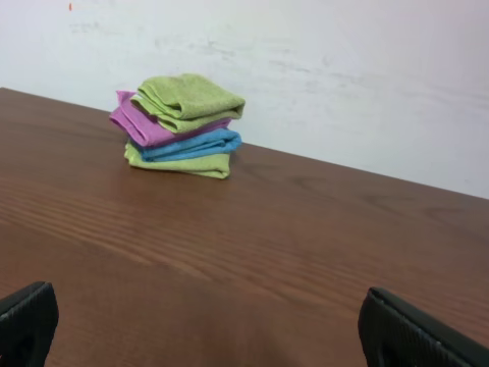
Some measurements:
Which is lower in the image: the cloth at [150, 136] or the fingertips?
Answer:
The fingertips are lower in the image.
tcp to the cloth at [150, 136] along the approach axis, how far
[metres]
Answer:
Around 0.353 metres to go.
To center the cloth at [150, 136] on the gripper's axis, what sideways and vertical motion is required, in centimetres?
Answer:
Shift 7.6 centimetres left and 6.5 centimetres down.
